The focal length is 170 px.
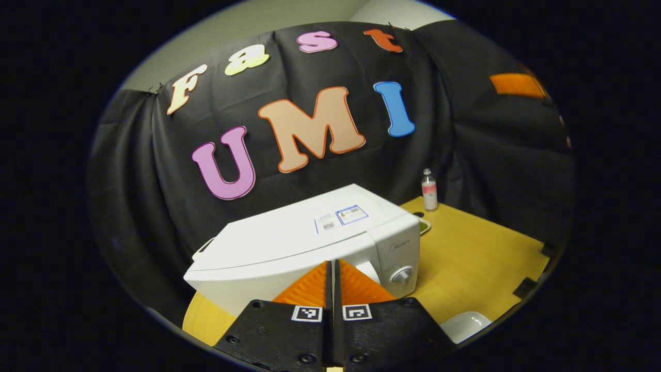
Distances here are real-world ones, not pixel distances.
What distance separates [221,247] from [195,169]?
514 millimetres

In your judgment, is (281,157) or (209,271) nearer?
(209,271)

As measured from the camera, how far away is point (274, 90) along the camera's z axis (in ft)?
1.678

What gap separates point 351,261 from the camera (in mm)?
172

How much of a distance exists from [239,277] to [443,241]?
1.674 feet

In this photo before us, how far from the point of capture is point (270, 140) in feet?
1.800

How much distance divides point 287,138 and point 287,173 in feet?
0.468

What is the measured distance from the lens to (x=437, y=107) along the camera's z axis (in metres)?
0.614

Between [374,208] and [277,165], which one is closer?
[374,208]

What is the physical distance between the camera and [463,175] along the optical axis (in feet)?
2.348

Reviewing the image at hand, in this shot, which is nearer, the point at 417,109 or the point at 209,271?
the point at 209,271

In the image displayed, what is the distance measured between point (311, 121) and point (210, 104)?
0.476 m

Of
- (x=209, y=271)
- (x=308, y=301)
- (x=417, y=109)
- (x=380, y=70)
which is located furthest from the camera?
(x=417, y=109)

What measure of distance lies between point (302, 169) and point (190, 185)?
51.9 cm

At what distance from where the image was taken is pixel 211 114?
0.492 m

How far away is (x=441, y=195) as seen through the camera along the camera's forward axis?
766 mm

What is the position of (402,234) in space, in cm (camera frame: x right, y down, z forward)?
(8.9, 6.3, 18.4)

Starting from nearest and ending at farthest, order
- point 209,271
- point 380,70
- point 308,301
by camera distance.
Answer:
1. point 308,301
2. point 209,271
3. point 380,70

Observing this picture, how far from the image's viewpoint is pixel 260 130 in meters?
0.535

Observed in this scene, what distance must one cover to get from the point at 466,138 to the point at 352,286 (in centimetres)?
95.5

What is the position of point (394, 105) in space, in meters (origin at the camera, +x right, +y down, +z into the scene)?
(0.266, -0.396, 0.571)

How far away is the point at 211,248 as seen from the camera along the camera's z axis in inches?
9.82

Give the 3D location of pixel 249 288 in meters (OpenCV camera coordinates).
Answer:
(-0.105, 0.146, 0.159)
